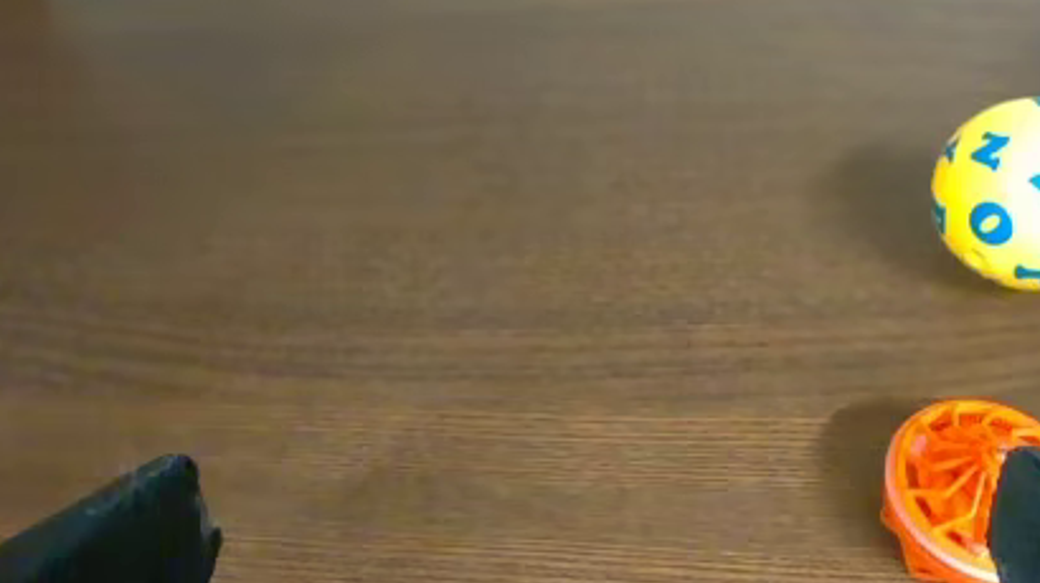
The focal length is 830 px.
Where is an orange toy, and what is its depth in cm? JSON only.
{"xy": [952, 442], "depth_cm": 22.5}
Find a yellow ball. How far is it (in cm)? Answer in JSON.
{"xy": [1038, 173], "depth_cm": 25.3}
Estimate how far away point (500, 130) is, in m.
0.399
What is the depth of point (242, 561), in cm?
24.6
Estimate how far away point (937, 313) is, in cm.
28.8
